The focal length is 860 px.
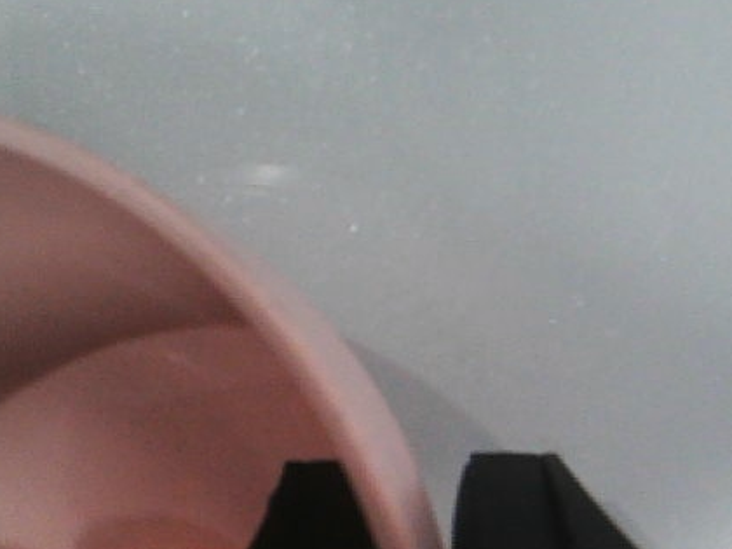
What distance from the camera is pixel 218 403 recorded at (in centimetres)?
14.5

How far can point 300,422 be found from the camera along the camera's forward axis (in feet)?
0.464

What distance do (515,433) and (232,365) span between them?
0.159ft

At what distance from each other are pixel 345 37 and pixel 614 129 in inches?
1.85

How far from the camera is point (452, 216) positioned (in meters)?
0.142

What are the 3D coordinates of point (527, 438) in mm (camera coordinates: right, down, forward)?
(27, 27, 142)

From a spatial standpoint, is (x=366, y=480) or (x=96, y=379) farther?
(x=96, y=379)

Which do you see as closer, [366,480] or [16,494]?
[366,480]

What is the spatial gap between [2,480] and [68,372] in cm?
2.4

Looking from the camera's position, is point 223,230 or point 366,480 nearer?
point 366,480

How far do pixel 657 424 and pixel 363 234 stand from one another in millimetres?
57

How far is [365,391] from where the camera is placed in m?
0.139

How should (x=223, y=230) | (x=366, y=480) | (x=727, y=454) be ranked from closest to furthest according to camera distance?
(x=366, y=480) < (x=727, y=454) < (x=223, y=230)

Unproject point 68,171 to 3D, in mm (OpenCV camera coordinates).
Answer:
(-41, -14, 122)

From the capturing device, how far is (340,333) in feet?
0.491

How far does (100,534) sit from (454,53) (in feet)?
0.337

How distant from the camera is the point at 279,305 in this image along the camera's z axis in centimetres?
14.3

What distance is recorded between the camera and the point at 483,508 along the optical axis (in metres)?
0.094

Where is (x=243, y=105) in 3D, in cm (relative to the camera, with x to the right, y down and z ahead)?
(-2.1, -2.9, 15.1)

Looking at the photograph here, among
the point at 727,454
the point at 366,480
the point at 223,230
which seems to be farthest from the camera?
the point at 223,230

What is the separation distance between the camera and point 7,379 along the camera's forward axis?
15.3 centimetres

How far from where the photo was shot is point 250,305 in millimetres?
139

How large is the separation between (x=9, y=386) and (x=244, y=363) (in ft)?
0.144
